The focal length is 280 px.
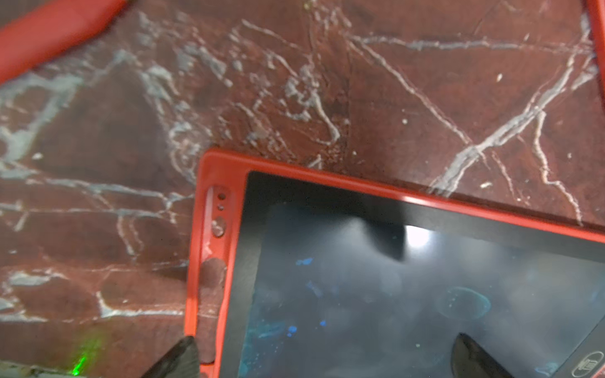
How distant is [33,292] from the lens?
0.12 m

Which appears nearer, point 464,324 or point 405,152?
point 405,152

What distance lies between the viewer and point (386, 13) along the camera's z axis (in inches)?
3.02

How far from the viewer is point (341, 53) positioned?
81mm

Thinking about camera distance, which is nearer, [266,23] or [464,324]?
[266,23]

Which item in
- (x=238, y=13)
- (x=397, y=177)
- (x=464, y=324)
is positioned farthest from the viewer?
(x=464, y=324)

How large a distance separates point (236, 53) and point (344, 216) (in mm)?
60

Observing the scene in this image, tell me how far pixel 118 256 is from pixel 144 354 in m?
0.05

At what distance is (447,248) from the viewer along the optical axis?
0.11 m

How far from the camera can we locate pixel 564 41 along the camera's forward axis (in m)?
0.08

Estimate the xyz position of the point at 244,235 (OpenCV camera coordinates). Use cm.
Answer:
(-2.0, 1.5, 10.2)

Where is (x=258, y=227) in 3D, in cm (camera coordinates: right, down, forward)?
(-1.5, 1.3, 10.1)

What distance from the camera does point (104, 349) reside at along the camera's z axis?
5.12 inches

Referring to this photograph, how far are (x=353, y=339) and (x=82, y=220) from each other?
4.59 inches

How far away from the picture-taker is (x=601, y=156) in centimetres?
9.5

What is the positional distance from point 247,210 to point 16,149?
0.07 meters

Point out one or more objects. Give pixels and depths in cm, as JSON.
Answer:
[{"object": "red stylus", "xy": [24, 46], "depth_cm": 7.8}]

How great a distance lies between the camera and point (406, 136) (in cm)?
9.1
